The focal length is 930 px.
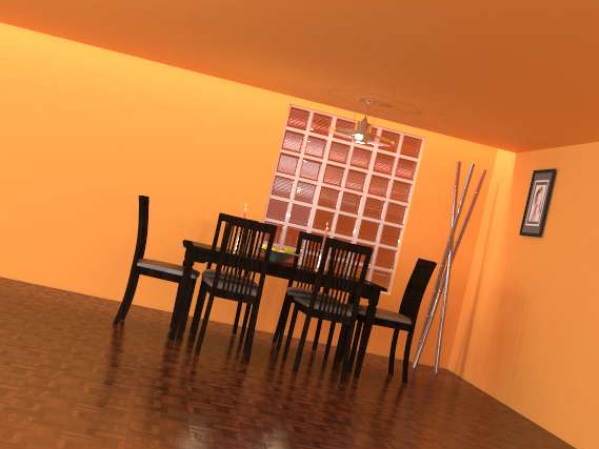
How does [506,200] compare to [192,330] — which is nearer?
[192,330]

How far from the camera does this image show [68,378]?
3.89m

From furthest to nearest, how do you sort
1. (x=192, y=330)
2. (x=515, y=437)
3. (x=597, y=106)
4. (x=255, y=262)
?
(x=192, y=330) > (x=255, y=262) > (x=515, y=437) > (x=597, y=106)

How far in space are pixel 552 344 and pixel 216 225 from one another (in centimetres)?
268

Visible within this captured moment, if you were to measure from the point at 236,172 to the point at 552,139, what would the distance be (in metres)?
2.38

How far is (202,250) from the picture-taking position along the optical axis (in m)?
5.53

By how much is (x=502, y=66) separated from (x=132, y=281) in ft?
8.90

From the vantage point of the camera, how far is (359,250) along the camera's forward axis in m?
5.42

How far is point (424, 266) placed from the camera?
20.0 feet

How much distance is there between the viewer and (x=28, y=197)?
22.3ft

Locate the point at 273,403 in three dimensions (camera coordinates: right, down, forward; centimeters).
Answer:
(-12, 83, 431)

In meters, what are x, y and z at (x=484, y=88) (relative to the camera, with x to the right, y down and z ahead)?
(0.94, -0.69, 4.70)

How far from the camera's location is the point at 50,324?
516 cm

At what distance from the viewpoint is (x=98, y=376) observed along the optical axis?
4.05 meters

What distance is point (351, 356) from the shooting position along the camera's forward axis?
584cm

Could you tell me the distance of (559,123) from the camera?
204 inches

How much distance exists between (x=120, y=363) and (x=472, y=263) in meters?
3.56

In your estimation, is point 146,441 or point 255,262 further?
point 255,262

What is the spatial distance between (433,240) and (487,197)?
1.80ft

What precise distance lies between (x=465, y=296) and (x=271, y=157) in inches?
73.0

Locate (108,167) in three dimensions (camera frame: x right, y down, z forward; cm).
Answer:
(-138, -41, 686)

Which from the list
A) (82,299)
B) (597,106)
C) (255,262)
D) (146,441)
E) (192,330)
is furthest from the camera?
(82,299)
